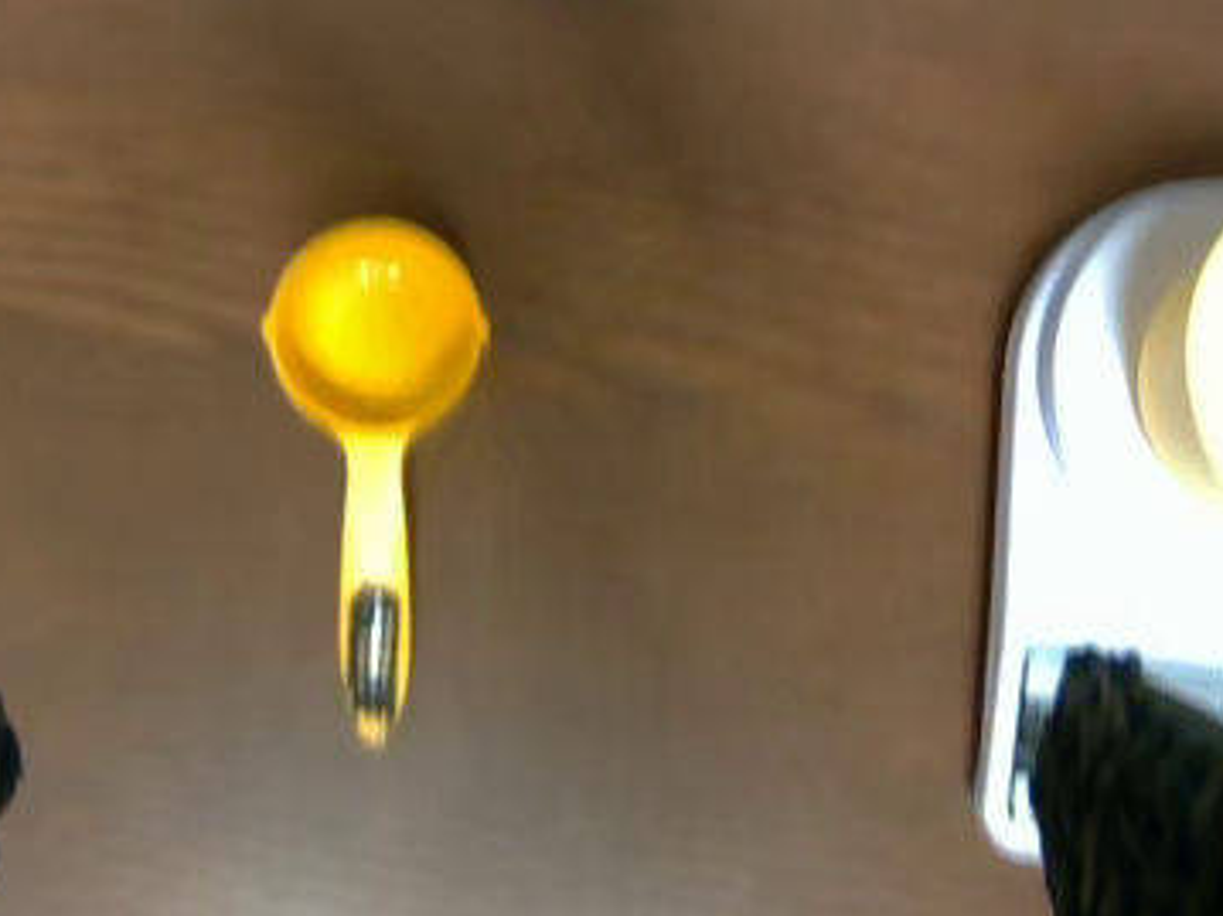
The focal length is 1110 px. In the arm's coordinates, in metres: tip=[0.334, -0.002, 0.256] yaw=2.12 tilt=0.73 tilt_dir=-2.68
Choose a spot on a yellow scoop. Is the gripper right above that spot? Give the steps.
Yellow scoop: pixel (373, 458)
Spot straight below the gripper: (464, 671)
Error right in the image ~ -0.030 m
Error up in the image ~ 0.064 m
Image right, in the arm's axes = (cos(yaw), sin(yaw)) = (cos(2.12), sin(2.12)) = (-0.522, 0.853)
Image up, in the arm's axes = (-sin(yaw), cos(yaw)) = (-0.853, -0.522)
Move = error right * image right + error up * image up = -0.030 * (-0.522, 0.853) + 0.064 * (-0.853, -0.522) = (-0.039, -0.059) m
Target = tip + move = (0.334, -0.002) + (-0.039, -0.059) = (0.295, -0.061) m
Length of the move = sqrt((-0.039)**2 + (-0.059)**2) = 0.071 m
Lined up (within 0.02 m)? 0.071 >= 0.02, so no
